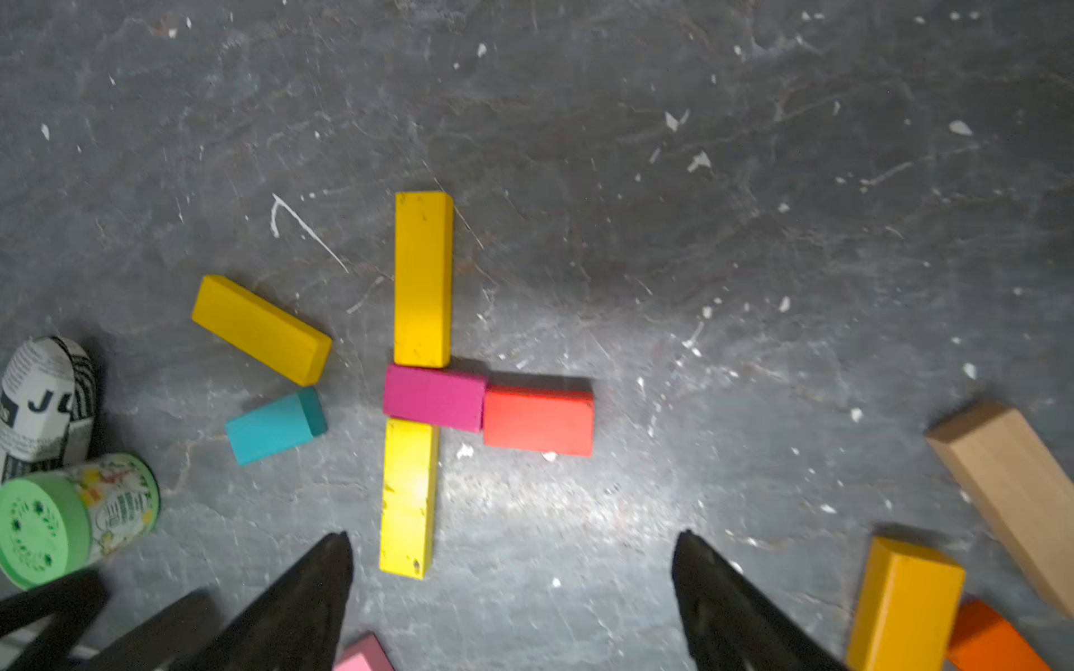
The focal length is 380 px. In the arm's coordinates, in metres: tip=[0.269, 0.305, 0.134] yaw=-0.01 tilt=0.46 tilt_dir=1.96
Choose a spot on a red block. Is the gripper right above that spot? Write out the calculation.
Red block: at (535, 420)
Going straight down, the gripper lands at: (564, 429)
Error right in the image ≈ -0.016 m
Error up in the image ≈ 0.004 m
Image right, in the arm's axes = (cos(yaw), sin(yaw)) = (cos(-0.01), sin(-0.01)) = (1.000, -0.010)
Image up, in the arm's axes = (-sin(yaw), cos(yaw)) = (0.010, 1.000)
Move = error right · image right + error up · image up = -0.016 · (1.000, -0.010) + 0.004 · (0.010, 1.000) = (-0.016, 0.004) m
New position = tip + move = (0.269, 0.305) + (-0.016, 0.004) = (0.253, 0.309) m
Length of the move = √((-0.016)² + 0.004²) = 0.016 m
Lined up (within 0.02 m)? 0.016 < 0.02, so yes
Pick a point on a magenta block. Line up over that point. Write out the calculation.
Magenta block: at (434, 397)
Going straight down, the gripper lands at: (564, 429)
Error right in the image ≈ -0.073 m
Error up in the image ≈ 0.013 m
Image right, in the arm's axes = (cos(yaw), sin(yaw)) = (cos(-0.01), sin(-0.01)) = (1.000, -0.010)
Image up, in the arm's axes = (-sin(yaw), cos(yaw)) = (0.010, 1.000)
Move = error right · image right + error up · image up = -0.073 · (1.000, -0.010) + 0.013 · (0.010, 1.000) = (-0.073, 0.014) m
New position = tip + move = (0.269, 0.305) + (-0.073, 0.014) = (0.196, 0.319) m
Length of the move = √((-0.073)² + 0.014²) = 0.074 m
Lined up to begin with (within 0.02 m)? 0.074 ≥ 0.02, so no
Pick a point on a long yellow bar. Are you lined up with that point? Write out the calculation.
Long yellow bar: at (285, 343)
Going straight down, the gripper lands at: (564, 429)
Error right in the image ≈ -0.171 m
Error up in the image ≈ 0.039 m
Image right, in the arm's axes = (cos(yaw), sin(yaw)) = (cos(-0.01), sin(-0.01)) = (1.000, -0.010)
Image up, in the arm's axes = (-sin(yaw), cos(yaw)) = (0.010, 1.000)
Move = error right · image right + error up · image up = -0.171 · (1.000, -0.010) + 0.039 · (0.010, 1.000) = (-0.171, 0.041) m
New position = tip + move = (0.269, 0.305) + (-0.171, 0.041) = (0.098, 0.346) m
Length of the move = √((-0.171)² + 0.041²) = 0.176 m
Lined up (within 0.02 m)? 0.176 ≥ 0.02, so no
